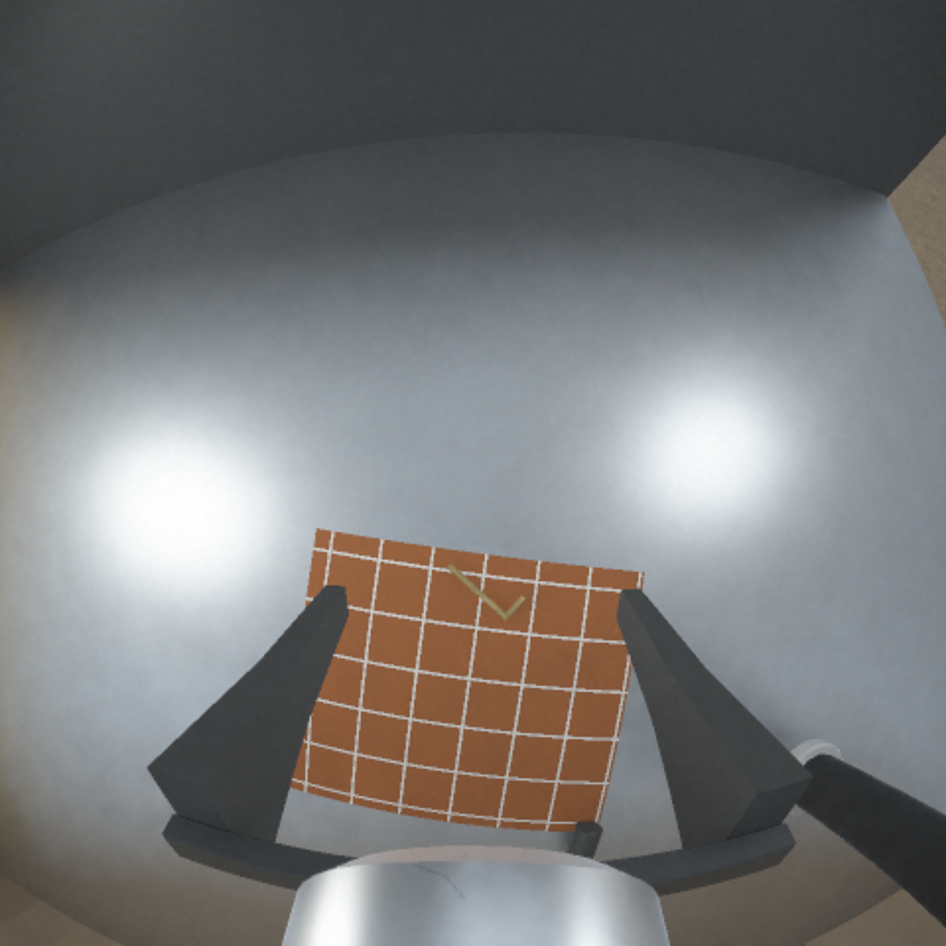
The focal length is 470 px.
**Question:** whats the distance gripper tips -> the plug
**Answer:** Close to 14.6 inches.

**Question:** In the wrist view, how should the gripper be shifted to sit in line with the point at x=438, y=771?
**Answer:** The move is 1.6 inches to the left and 11.7 inches down.

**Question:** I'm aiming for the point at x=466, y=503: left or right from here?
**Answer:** The point at x=466, y=503? left.

